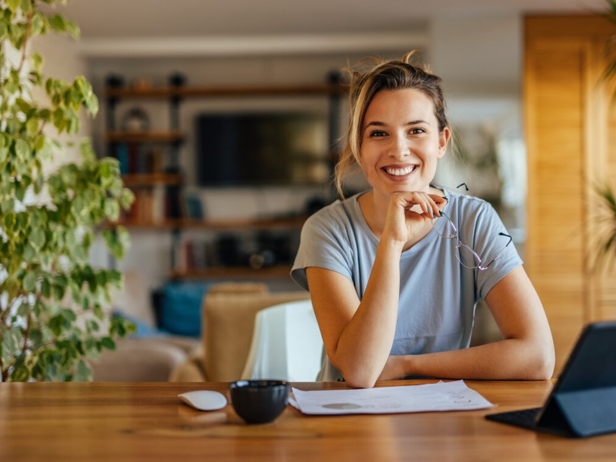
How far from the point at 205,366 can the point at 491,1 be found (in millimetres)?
3467

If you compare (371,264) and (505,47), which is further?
(505,47)

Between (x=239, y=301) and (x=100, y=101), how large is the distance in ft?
13.9

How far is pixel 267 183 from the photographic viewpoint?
625cm

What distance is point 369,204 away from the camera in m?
1.67

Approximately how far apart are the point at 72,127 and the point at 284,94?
4.42m

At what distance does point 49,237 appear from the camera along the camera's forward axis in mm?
2003

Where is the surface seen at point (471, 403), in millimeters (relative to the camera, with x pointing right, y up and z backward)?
(247, -261, -1056)

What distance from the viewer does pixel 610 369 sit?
934 millimetres

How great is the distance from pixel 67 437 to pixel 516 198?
4659 millimetres

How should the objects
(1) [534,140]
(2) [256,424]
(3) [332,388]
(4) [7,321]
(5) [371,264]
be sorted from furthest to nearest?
1. (1) [534,140]
2. (4) [7,321]
3. (5) [371,264]
4. (3) [332,388]
5. (2) [256,424]

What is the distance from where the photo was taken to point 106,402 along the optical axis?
110cm

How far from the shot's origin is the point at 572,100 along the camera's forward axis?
513cm

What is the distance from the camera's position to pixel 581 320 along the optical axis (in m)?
5.16

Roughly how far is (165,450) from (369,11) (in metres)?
4.74

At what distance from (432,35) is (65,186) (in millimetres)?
3773

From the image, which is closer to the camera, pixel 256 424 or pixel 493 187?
pixel 256 424

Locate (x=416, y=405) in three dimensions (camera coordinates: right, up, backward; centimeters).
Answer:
(16, -26, -104)

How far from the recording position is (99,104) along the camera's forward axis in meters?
6.31

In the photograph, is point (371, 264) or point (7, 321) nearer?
point (371, 264)

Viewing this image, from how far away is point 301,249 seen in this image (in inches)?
61.6

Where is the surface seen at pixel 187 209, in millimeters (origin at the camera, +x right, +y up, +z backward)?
(-1062, 190, -6157)

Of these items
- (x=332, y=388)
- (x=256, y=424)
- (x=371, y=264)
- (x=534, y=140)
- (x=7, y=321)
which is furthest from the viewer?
(x=534, y=140)
